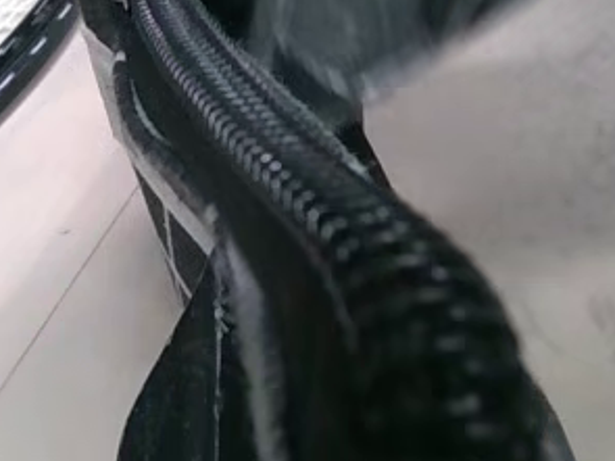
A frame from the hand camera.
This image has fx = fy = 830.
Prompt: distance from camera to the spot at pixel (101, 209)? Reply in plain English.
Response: The distance from the camera to the spot at pixel (101, 209) is 0.265 m.

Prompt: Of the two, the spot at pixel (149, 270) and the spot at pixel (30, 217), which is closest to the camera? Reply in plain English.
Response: Checking the spot at pixel (149, 270) against the spot at pixel (30, 217), the one with less depth is the spot at pixel (149, 270).

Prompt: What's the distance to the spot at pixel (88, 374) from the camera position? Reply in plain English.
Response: From the viewpoint of this photo, the spot at pixel (88, 374) is 0.212 m away.

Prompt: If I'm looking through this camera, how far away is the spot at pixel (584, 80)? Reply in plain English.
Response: The distance from the camera to the spot at pixel (584, 80) comes out to 0.223 m.

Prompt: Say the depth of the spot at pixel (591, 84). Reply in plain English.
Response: The range from the camera to the spot at pixel (591, 84) is 0.221 m.

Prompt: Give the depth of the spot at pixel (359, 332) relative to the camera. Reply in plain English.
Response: The spot at pixel (359, 332) has a depth from the camera of 0.068 m.

